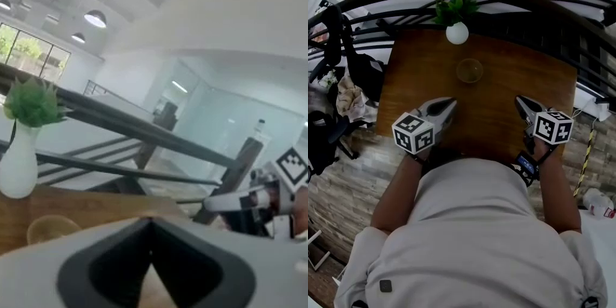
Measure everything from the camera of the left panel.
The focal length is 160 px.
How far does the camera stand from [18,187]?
34.1 cm

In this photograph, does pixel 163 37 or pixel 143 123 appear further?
pixel 163 37

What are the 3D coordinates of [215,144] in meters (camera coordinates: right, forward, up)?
(1.566, 4.036, 0.233)

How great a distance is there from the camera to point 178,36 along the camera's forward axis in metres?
2.605

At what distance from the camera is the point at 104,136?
90.00 inches

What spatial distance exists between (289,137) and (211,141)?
1.831 metres

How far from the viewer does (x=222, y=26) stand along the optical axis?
1.927m

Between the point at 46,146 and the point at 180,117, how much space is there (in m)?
3.496

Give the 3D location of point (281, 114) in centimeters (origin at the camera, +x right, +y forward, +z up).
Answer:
(279.7, 301.8, 81.5)

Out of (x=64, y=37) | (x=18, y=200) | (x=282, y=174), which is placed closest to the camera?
(x=282, y=174)

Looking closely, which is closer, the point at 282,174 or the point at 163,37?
the point at 282,174

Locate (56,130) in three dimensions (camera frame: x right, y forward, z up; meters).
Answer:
(-1.245, 1.875, 0.290)

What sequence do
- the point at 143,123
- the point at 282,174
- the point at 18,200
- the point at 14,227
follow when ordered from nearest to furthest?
the point at 282,174, the point at 14,227, the point at 18,200, the point at 143,123

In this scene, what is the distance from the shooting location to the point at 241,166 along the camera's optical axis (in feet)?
5.159

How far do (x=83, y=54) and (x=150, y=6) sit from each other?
11.377 ft

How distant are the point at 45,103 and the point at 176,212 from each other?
2.219 feet

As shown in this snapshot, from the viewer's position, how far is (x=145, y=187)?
2524 millimetres

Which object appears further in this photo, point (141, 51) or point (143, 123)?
point (141, 51)

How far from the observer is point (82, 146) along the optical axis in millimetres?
2154

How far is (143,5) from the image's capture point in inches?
134.58

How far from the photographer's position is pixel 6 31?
3.732 meters

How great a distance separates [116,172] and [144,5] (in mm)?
4924

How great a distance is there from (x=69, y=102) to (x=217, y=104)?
440.4 centimetres
